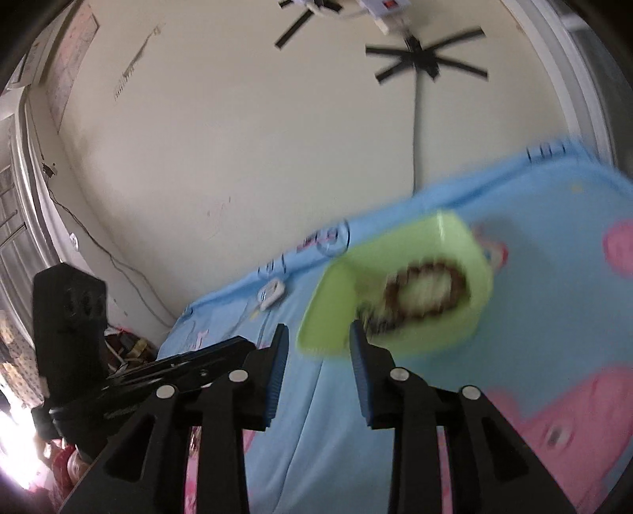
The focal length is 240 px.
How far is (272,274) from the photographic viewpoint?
0.515 m

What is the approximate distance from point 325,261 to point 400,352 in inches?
11.80

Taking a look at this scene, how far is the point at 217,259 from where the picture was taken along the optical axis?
23.66 inches

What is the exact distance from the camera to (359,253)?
0.314 m

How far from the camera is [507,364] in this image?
0.125m

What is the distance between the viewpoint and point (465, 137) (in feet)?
1.002

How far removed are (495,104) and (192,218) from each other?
27.28 inches

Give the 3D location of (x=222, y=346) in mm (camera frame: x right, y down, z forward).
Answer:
(-63, 50, 146)

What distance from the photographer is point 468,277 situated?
0.646 feet

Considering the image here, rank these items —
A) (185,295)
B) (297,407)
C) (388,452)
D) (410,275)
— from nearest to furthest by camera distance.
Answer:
(388,452) → (297,407) → (410,275) → (185,295)

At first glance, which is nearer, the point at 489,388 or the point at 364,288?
the point at 489,388

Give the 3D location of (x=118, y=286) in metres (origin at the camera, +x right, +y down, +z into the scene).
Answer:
(-0.748, 0.057, 0.686)

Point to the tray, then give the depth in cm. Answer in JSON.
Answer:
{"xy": [336, 308], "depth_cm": 27.8}

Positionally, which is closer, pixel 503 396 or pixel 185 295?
pixel 503 396

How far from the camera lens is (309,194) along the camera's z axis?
44.4cm

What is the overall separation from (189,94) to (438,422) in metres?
0.604

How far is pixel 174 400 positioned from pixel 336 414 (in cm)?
16.3

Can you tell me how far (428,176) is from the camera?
0.365 metres

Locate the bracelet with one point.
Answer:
[427, 288]
